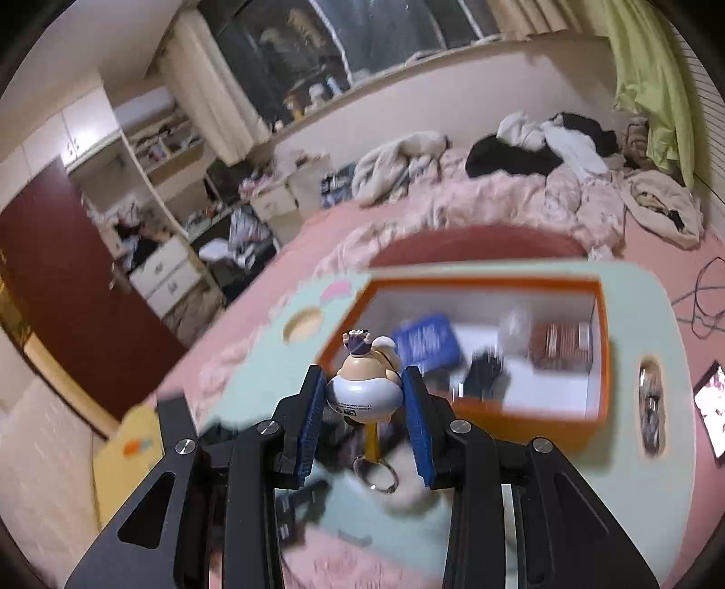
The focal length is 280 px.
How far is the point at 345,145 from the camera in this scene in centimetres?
148.5

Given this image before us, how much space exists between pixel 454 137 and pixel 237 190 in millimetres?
1609

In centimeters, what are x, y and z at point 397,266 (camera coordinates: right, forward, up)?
(5.8, 45.5, 6.1)

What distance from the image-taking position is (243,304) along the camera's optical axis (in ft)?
3.395

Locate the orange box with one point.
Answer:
[521,414]

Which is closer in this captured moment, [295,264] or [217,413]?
[217,413]

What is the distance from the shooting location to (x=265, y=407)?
33.9 cm

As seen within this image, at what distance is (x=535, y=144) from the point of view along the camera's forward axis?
2.508 feet

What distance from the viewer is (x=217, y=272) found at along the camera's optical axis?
172.2 centimetres

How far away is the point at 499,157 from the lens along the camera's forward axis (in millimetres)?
867

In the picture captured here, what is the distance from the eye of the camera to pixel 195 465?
0.052m

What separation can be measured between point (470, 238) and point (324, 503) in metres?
0.417

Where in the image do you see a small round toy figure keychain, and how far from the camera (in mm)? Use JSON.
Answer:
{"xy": [364, 385], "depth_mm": 101}

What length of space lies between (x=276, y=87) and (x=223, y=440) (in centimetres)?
204.8

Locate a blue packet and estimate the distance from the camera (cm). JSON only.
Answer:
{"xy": [426, 340], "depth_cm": 27.7}

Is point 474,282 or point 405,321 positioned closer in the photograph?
point 474,282

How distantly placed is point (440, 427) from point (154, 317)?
180.3 centimetres

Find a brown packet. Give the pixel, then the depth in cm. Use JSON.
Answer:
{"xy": [562, 344], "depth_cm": 19.9}

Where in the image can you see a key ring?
(376,473)

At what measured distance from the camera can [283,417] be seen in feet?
0.260

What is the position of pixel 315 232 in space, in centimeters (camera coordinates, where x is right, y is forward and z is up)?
(-22.9, 132.5, 35.2)

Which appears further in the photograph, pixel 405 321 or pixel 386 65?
pixel 386 65
